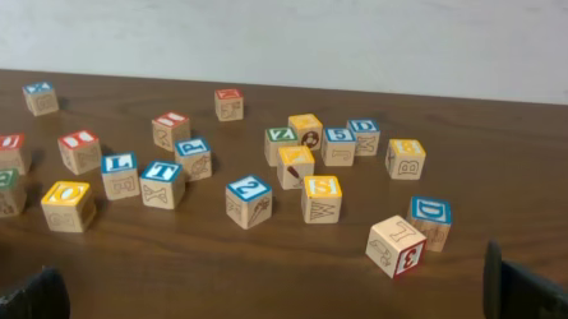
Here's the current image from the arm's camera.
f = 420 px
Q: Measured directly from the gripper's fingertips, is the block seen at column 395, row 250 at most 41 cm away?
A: yep
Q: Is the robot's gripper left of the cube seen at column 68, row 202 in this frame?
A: nope
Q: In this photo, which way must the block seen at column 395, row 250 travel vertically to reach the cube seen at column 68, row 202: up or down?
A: up
